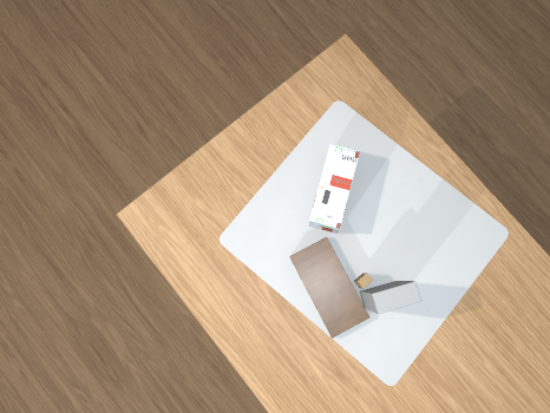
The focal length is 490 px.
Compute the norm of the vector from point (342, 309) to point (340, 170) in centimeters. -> 29.9 cm
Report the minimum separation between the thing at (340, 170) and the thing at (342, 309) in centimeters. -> 1.6 cm
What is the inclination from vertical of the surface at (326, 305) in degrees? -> 90°
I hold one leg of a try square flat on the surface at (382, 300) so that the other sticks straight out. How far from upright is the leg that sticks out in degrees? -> 0°
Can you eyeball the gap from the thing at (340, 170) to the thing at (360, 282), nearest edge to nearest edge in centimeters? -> 10.5 cm
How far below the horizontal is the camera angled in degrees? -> 81°
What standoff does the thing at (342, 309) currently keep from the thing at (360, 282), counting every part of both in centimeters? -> 0.9 cm
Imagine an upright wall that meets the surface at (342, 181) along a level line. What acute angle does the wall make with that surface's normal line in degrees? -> 0°
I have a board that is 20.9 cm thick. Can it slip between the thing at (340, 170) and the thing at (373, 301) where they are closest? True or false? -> False
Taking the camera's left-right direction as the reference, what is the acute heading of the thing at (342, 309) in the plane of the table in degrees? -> 63°
